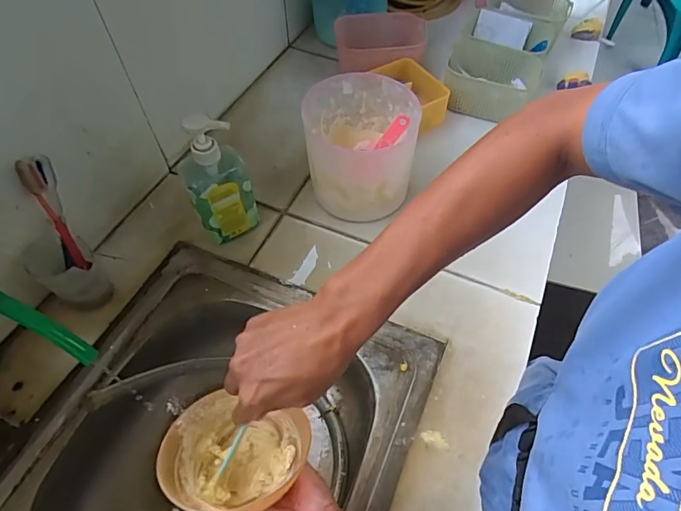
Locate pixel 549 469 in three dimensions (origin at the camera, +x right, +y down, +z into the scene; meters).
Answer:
(0.151, 0.154, 0.314)

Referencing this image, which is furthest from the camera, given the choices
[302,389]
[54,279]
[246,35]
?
[246,35]

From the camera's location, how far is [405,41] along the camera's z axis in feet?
2.994

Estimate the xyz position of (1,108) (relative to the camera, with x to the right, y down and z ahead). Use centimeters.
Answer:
(-36.0, -15.7, 51.4)

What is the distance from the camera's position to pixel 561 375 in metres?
0.367

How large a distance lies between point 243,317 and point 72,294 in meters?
0.210

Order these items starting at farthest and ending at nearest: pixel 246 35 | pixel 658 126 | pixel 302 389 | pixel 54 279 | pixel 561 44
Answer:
pixel 246 35
pixel 561 44
pixel 54 279
pixel 302 389
pixel 658 126

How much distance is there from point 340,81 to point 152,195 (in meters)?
0.335

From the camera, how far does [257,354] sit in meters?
0.353

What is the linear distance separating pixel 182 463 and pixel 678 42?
9.208 feet

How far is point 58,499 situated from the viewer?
0.508m

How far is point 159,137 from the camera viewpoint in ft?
2.322

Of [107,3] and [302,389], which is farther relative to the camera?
[107,3]

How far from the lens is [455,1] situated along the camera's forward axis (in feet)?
3.454

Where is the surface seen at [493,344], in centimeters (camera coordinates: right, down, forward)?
(19.9, 11.5, 57.2)

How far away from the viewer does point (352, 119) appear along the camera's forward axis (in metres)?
0.713

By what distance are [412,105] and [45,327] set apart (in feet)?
1.681

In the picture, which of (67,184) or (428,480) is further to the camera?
(67,184)

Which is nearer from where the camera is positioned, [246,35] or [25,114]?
[25,114]

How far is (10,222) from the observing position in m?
0.540

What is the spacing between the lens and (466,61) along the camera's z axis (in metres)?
0.801

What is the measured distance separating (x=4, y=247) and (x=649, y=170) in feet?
2.086

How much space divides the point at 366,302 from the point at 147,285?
0.410 m
